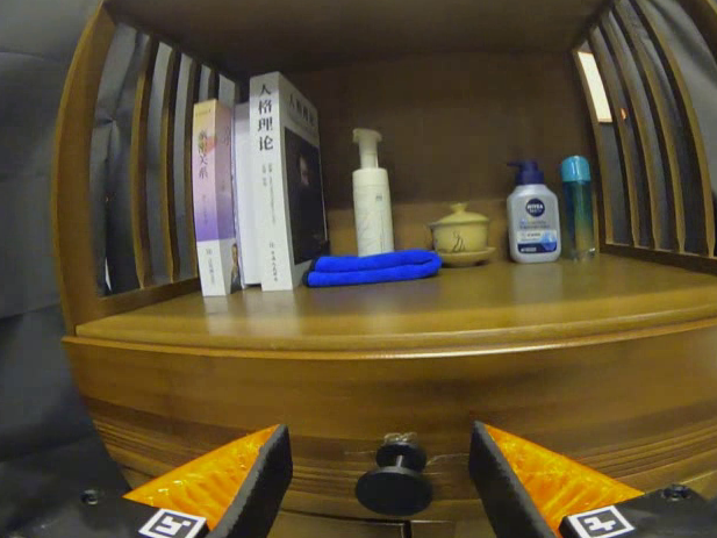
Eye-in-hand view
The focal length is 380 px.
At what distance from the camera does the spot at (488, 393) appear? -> 16.7 centimetres
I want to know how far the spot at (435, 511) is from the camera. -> 17.8 centimetres
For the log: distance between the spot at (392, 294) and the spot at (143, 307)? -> 23.1 centimetres
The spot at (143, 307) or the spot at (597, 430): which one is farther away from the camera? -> The spot at (143, 307)
